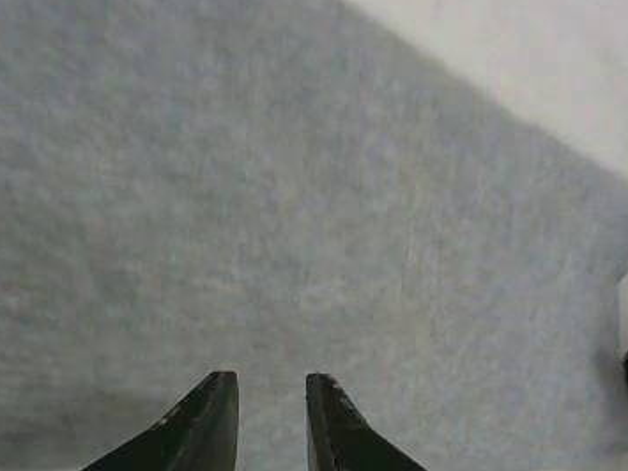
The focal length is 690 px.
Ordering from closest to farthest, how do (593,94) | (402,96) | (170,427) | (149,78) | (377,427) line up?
(170,427)
(149,78)
(377,427)
(402,96)
(593,94)

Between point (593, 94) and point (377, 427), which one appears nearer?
point (377, 427)

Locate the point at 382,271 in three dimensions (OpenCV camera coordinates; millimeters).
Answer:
(25, 14, 258)

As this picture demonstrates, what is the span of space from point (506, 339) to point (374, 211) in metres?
0.11

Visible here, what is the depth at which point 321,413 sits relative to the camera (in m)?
0.12

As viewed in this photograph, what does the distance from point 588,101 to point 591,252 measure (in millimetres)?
82

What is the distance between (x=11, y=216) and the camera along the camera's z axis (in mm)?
164

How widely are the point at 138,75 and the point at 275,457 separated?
12.2cm

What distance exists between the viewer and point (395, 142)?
268mm

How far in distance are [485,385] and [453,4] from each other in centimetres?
16.3

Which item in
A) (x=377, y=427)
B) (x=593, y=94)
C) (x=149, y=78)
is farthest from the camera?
(x=593, y=94)

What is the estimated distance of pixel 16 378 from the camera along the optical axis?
0.16m

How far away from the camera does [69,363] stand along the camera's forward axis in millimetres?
170

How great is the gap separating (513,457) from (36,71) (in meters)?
0.26

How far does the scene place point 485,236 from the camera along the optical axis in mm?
309

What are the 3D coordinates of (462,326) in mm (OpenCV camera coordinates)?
(63, 39, 292)

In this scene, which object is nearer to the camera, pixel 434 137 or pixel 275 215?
pixel 275 215

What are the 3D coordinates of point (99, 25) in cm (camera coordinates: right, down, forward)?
(-5.6, -5.5, 18.5)

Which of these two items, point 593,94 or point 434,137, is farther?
point 593,94

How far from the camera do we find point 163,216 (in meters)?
0.19

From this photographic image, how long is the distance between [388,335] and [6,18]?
162 millimetres

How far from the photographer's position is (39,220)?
0.17 metres

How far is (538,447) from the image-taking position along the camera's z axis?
0.33 m
